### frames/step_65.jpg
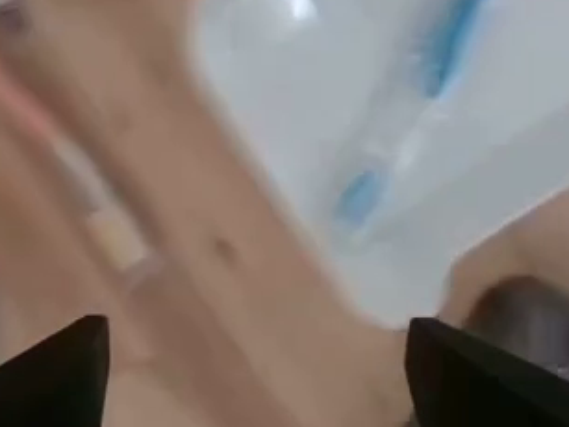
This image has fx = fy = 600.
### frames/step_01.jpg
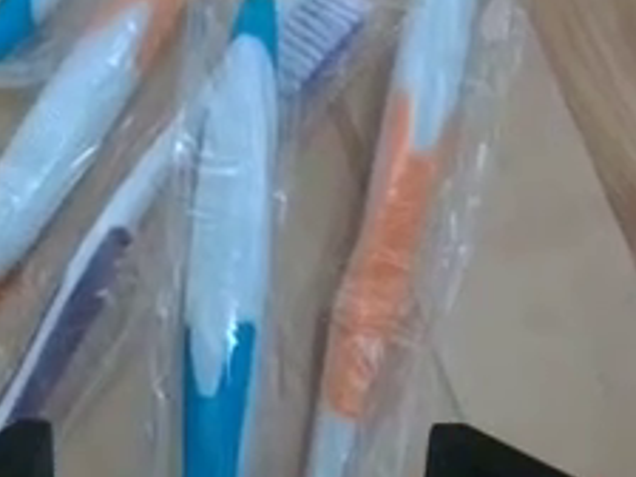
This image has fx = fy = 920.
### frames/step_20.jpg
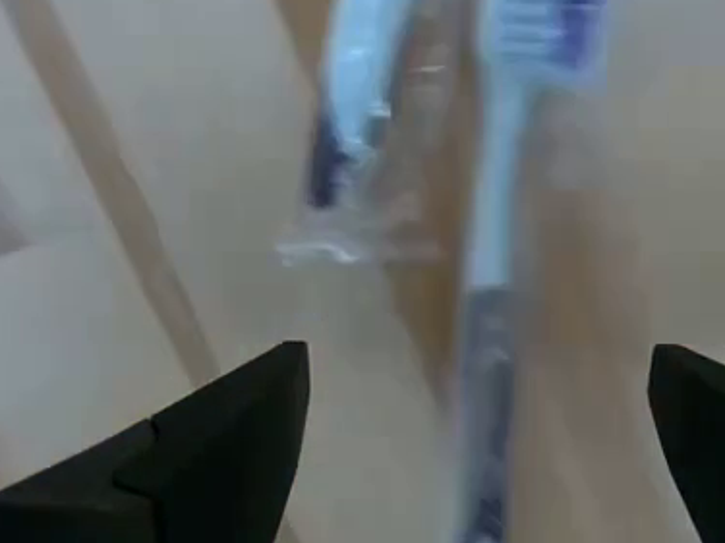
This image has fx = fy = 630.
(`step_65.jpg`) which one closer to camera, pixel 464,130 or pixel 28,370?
pixel 28,370

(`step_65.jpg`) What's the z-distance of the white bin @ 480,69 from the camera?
28 cm

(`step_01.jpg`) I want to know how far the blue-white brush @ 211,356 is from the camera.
15 cm

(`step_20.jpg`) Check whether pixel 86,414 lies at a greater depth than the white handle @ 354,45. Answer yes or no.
yes

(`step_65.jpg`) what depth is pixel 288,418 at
32 cm

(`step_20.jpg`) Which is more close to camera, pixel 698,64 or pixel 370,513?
pixel 698,64

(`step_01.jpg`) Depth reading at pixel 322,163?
18 cm

